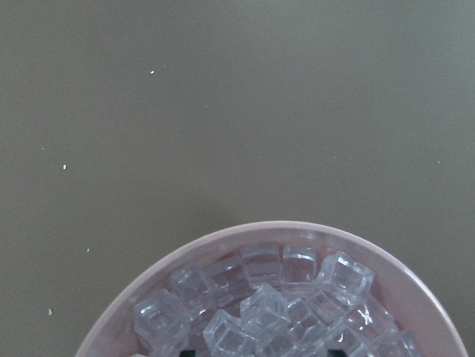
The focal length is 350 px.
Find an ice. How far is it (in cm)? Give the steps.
Position in the image: (261, 259)
Endpoints: (259, 244), (264, 282)
Span in pixels = sqrt((264 - 259)^2 + (282 - 244)^2) = 38 px
Actual span ≈ 2.3 cm
Distance = focal length * actual span / span in pixels = 350 * 2.3 / 38 = 21.2 cm
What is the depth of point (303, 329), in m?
0.205
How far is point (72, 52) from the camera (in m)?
0.253
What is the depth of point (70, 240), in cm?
23.7
